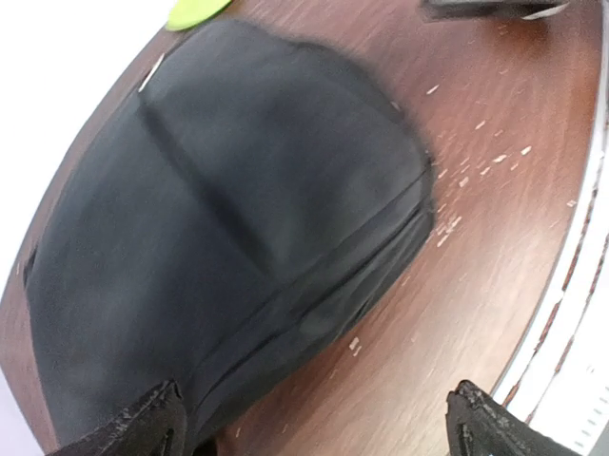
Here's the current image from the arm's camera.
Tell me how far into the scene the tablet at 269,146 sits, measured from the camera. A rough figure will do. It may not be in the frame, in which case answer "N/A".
N/A

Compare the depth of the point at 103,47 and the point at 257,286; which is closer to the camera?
the point at 257,286

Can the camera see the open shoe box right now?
nope

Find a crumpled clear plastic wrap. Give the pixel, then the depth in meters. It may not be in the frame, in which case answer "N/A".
N/A

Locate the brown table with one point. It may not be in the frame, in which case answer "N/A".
495,247

